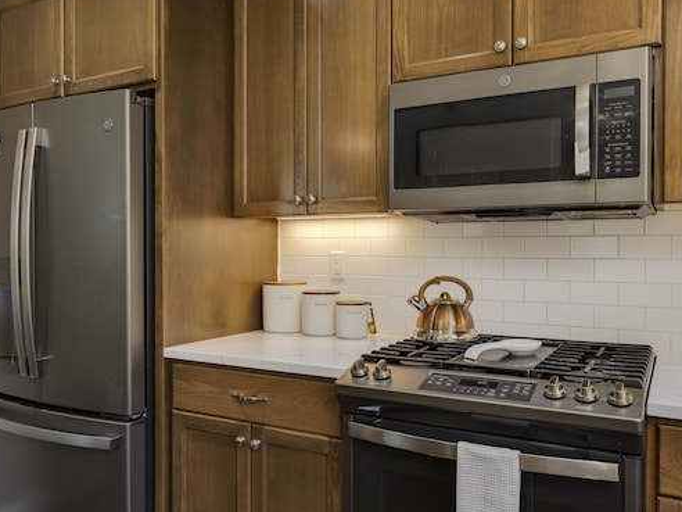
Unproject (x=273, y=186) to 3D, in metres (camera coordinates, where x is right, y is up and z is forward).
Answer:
(-0.25, 0.26, 2.26)

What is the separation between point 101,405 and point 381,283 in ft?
3.64

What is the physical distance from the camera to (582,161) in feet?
5.34

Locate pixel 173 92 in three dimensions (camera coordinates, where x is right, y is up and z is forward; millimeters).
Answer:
(-575, 564, 2091)

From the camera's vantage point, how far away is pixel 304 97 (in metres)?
2.18

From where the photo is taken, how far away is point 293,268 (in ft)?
8.57

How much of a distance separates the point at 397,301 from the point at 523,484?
3.46 ft

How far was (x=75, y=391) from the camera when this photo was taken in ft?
6.90

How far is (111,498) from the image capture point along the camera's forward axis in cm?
203

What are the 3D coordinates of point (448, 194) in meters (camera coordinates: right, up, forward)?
(0.34, 0.19, 1.86)

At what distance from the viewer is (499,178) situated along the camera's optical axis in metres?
1.78

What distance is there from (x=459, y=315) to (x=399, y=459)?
60cm

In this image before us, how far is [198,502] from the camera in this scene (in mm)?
2025

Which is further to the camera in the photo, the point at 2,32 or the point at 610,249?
the point at 2,32

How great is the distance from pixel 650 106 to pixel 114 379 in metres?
1.84

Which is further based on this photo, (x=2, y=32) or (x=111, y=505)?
(x=2, y=32)

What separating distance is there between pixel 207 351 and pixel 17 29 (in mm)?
1531

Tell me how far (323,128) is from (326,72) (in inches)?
7.7

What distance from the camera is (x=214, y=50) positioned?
2259 mm

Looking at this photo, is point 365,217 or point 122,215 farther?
point 365,217

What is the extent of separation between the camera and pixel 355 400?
5.37 feet
